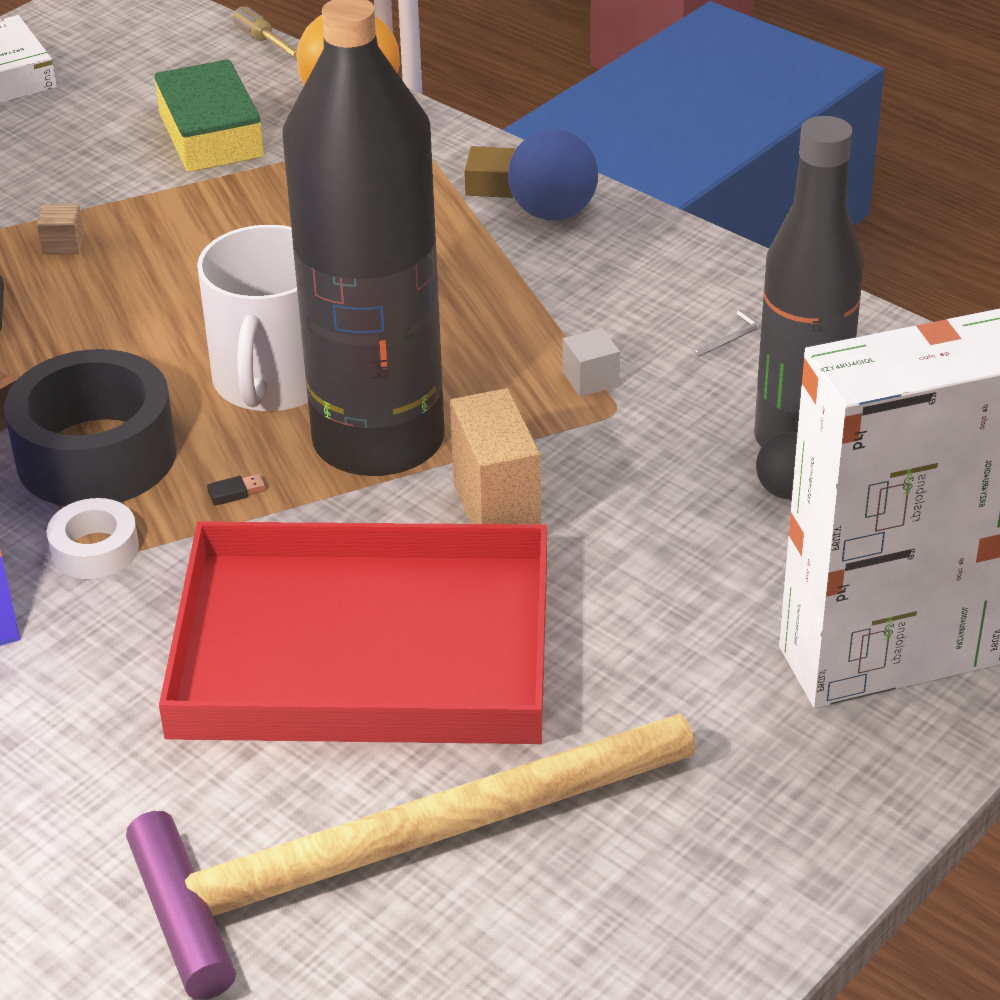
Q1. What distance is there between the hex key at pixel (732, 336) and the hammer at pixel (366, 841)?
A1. It's about 1.7 feet.

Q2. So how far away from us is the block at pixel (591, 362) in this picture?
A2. Maybe 4.9 feet.

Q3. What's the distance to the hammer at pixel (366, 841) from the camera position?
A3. That's 3.9 feet.

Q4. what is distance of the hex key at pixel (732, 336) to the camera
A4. The camera is 5.1 feet from the hex key at pixel (732, 336).

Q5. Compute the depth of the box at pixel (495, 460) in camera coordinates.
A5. Estimated at 4.4 feet.

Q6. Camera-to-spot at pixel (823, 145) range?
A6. 4.3 feet or so.

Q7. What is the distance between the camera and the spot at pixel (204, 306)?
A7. Its depth is about 4.8 feet.

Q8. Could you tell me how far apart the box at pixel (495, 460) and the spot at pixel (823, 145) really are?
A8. My estimate is 0.9 feet.

